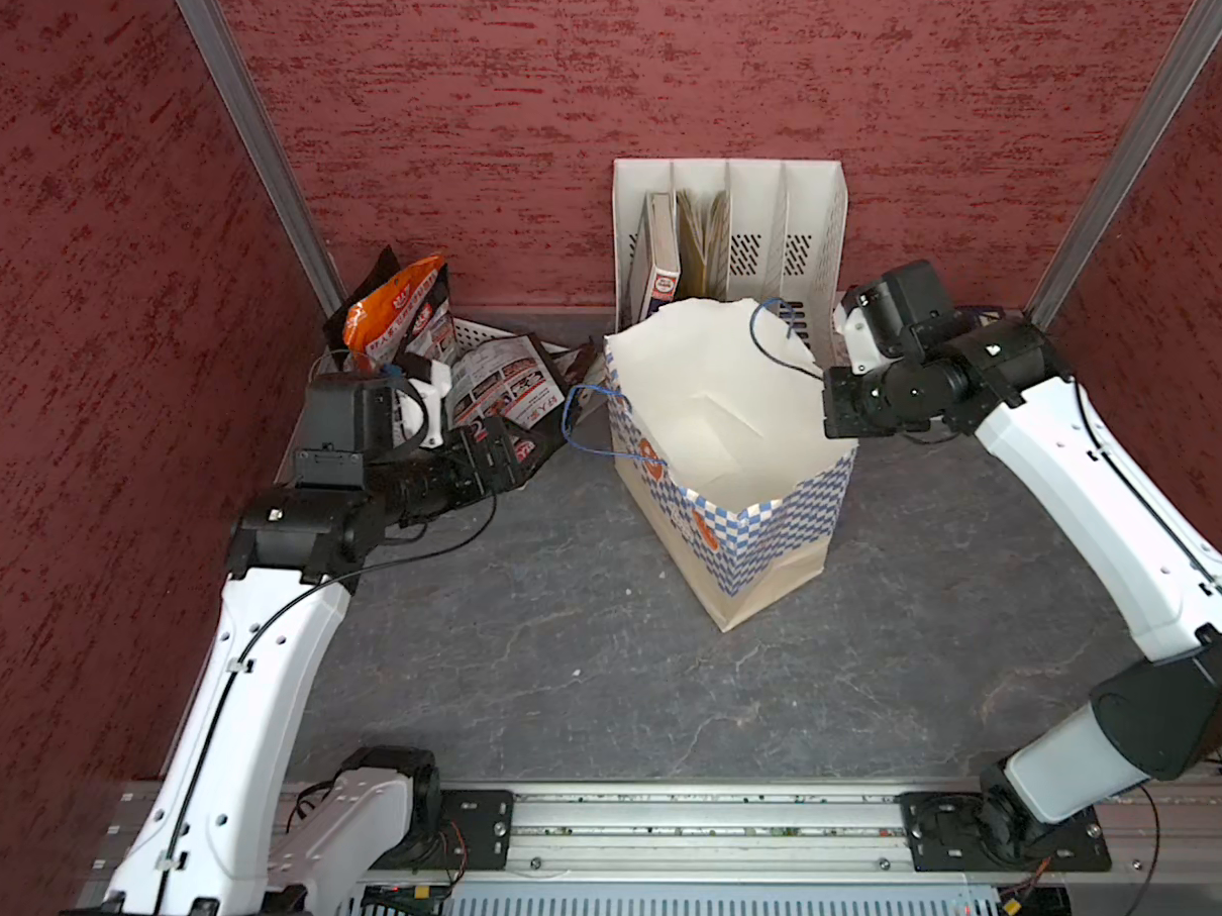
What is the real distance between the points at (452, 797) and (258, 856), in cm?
40.5
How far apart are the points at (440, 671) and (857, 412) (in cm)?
57.0
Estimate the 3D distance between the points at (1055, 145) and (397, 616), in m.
1.086
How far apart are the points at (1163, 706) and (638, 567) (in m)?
0.605
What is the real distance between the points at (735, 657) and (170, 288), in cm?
78.8
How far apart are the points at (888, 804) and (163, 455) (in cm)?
89.4
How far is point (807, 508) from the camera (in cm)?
77.3
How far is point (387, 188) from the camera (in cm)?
108.8
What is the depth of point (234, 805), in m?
0.394
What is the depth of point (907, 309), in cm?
58.4
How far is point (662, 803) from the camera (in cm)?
78.5
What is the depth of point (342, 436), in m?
0.528
